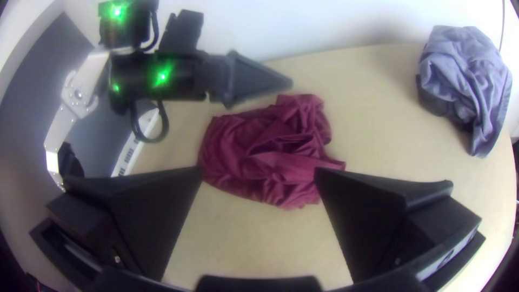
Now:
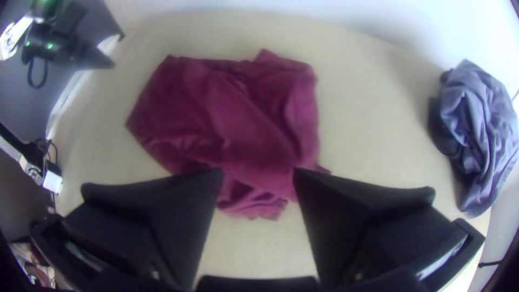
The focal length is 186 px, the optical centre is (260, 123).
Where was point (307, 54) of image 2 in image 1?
[312, 85]
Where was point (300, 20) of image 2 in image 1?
[301, 58]
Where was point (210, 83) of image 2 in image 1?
[251, 128]
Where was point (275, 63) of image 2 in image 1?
[289, 101]
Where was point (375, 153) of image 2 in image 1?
[378, 138]
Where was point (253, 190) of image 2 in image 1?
[298, 185]
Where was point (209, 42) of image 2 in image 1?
hidden
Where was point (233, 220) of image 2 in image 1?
[289, 213]
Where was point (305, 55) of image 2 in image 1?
[312, 86]
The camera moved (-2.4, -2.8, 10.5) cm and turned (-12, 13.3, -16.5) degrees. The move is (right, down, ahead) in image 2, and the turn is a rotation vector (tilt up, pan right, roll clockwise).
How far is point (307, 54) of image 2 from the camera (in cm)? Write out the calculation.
Same point in image 1: (312, 85)
Lens distortion: too large to triangulate
Estimated depth ≈ 31.3 cm
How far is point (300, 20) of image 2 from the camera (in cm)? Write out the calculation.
Same point in image 1: (301, 58)
Lens distortion: too large to triangulate
Estimated depth ≈ 38.0 cm
